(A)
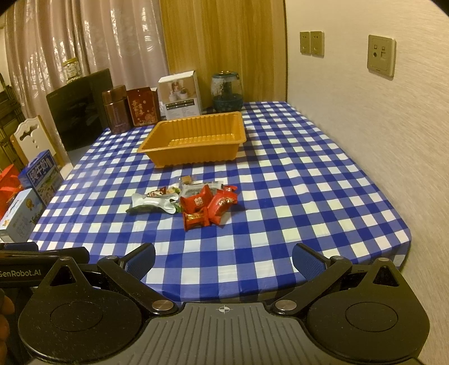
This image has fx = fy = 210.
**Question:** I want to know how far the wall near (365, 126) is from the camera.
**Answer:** roughly 41 cm

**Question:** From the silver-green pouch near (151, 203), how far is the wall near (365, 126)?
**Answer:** roughly 52 cm

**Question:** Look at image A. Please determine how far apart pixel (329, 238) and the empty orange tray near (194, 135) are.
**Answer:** roughly 51 cm

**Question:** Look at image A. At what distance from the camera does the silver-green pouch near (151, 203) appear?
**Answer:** roughly 41 cm

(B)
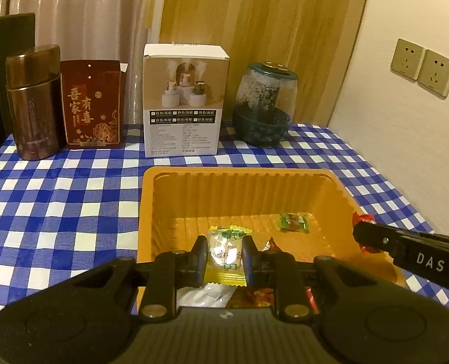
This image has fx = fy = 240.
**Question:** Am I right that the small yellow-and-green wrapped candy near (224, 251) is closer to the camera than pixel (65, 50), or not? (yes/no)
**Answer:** yes

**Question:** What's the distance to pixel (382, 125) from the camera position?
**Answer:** roughly 51 cm

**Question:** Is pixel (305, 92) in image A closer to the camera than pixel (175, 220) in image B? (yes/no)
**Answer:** no

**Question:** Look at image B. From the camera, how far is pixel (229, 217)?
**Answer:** roughly 34 cm

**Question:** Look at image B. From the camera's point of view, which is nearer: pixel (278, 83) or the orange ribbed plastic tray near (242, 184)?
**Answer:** the orange ribbed plastic tray near (242, 184)

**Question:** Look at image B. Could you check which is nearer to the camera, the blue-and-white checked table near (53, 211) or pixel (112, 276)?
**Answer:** pixel (112, 276)

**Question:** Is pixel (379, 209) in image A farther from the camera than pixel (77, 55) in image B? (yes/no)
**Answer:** no

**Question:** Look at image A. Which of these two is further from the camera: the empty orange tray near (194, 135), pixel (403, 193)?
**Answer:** the empty orange tray near (194, 135)

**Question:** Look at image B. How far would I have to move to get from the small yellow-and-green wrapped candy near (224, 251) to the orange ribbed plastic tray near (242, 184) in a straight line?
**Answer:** roughly 19 cm

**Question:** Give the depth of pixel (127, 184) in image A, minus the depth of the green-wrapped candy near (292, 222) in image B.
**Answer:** 17 cm

